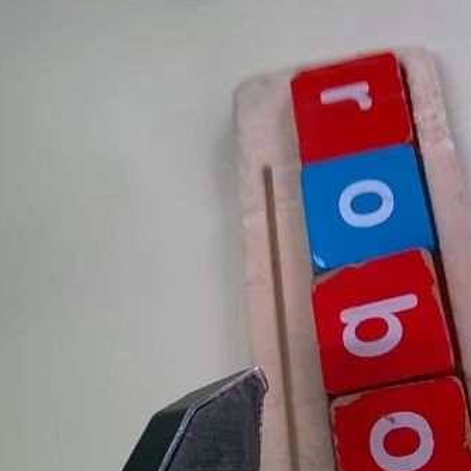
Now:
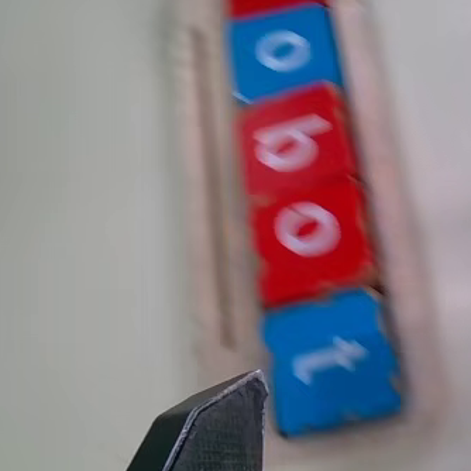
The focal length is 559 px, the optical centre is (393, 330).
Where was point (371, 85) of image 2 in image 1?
[463, 244]
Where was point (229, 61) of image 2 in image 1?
[303, 209]
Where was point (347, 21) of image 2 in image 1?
[439, 164]
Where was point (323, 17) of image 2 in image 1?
[414, 160]
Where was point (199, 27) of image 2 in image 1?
[269, 166]
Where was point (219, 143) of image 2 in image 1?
[286, 305]
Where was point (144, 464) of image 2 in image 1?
on the gripper
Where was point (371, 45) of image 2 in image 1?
[465, 194]
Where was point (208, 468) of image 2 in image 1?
on the gripper
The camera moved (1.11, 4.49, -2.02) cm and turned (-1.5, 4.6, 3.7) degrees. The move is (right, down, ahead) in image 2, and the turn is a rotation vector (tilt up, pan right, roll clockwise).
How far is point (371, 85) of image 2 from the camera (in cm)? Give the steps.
Same point in image 1: (463, 244)
Lens distortion: small
With the camera's turn undone = (463, 244) rotated by (1.5, -4.6, -3.7) degrees = (412, 227)
Disparity in y = 227 - 85 = 142 px
Pixels from centre = 227 - 330 = -103 px
Depth = (focal length * move down - pixels from centre * move ahead) / disparity = (559 * 4.49 - (-103) * (-2.02)) / 142 = (2509.91 - 208.06) / 142 = 2301.85 / 142 = 16.2 cm
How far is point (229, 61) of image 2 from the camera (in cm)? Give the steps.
Same point in image 1: (303, 209)
Lens distortion: small
With the camera's turn undone = (303, 209) rotated by (1.5, -4.6, -3.7) degrees = (247, 199)
Disparity in y = 199 - 61 = 138 px
Pixels from centre = 199 - 330 = -131 px
Depth = (focal length * move down - pixels from centre * move ahead) / disparity = (559 * 4.49 - (-131) * (-2.02)) / 138 = (2509.91 - 264.62) / 138 = 2245.29 / 138 = 16.3 cm
